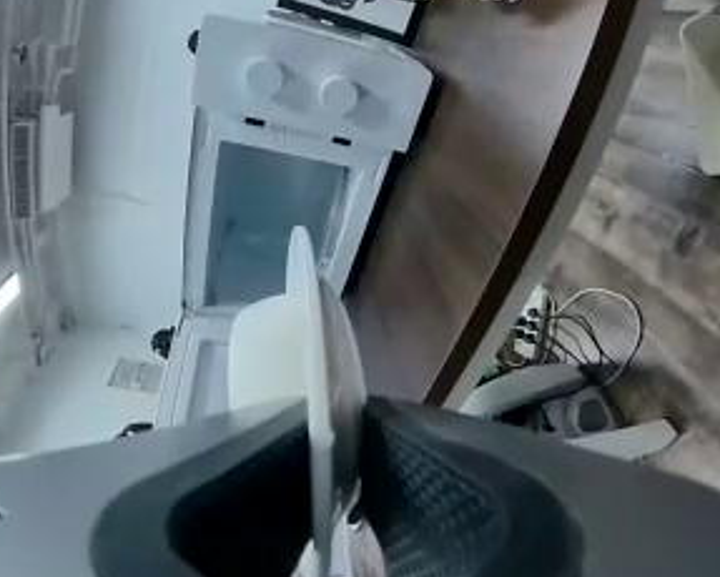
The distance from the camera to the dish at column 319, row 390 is 10.1 centimeters.
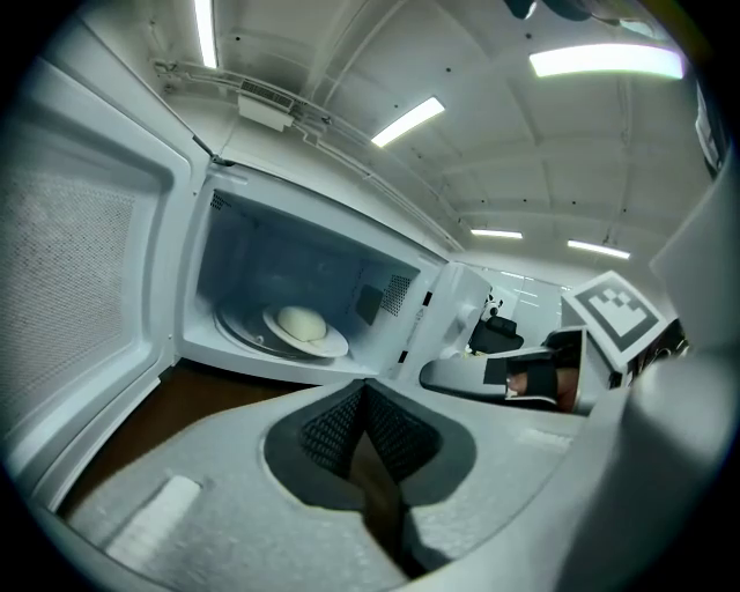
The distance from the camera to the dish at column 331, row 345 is 27.3 centimeters.
